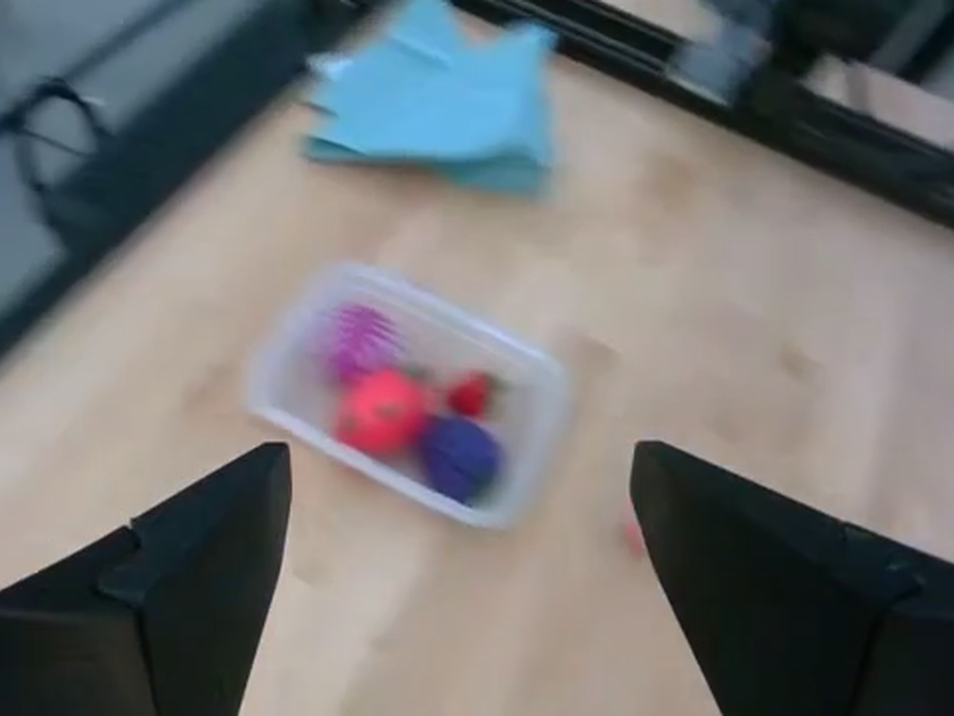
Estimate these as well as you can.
Question: What's the sideways correction so the jaws line up with the pink ball-shaped fruit @ <366, 349>, in cm? Round it.
Answer: 4 left

Question: Check the distance from my fingertips to the red fruit @ <472, 396>. Answer in cm. Round it. Digits only.
Answer: 31

Question: how far is the pink ball-shaped fruit @ <366, 349> in front of gripper along the direction its pointing
Answer in cm. Round it. Digits only.
Answer: 29

